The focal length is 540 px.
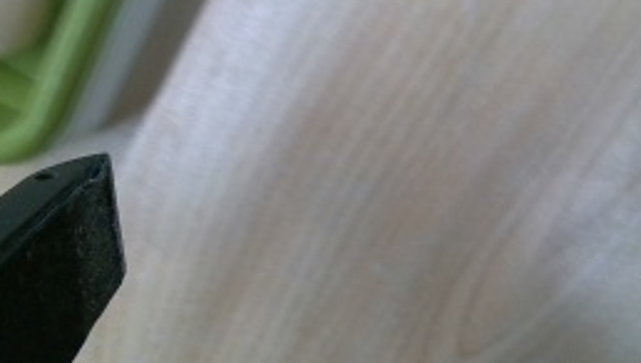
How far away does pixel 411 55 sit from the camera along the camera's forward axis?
5.71 inches

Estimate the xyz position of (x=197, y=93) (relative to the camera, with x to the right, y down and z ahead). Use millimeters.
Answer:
(-35, -25, 155)

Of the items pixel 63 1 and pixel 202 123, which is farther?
pixel 202 123

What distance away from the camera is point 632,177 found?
0.480 feet

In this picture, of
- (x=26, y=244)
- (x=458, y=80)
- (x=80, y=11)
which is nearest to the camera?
(x=26, y=244)

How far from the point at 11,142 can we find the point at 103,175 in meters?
0.057

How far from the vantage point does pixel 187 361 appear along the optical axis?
181 millimetres

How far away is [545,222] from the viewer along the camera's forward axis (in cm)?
15.3

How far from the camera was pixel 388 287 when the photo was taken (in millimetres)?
164

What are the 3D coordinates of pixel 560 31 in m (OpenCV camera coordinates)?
(0.063, -0.039, 0.139)

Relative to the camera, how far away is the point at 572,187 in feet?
0.490

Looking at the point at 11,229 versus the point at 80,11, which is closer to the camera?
the point at 11,229

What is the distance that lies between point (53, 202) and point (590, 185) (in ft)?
0.440

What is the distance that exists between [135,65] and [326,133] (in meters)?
0.059

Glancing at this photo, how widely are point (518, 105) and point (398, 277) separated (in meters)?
0.061

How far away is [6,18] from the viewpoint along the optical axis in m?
0.125

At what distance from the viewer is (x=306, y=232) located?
0.163m

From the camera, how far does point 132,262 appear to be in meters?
0.173

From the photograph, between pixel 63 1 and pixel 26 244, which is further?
pixel 63 1

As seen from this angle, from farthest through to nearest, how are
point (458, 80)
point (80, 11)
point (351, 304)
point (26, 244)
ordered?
point (351, 304) > point (458, 80) > point (80, 11) > point (26, 244)

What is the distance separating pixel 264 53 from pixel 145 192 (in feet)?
0.186

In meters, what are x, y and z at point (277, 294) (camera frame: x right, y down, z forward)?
(-0.013, 0.035, 0.170)

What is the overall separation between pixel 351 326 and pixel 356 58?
8.2 centimetres
